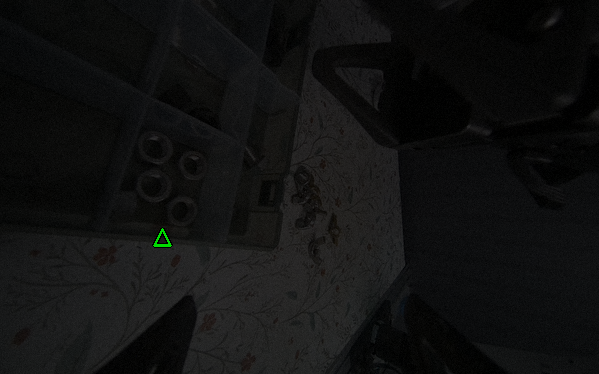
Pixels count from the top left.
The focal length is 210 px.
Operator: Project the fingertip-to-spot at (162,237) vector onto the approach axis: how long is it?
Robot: Still 4.4 cm.
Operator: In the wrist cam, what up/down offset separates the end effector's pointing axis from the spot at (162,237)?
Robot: 0.2 cm up in the wrist view.
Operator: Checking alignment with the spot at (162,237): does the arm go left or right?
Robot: Easy: left.
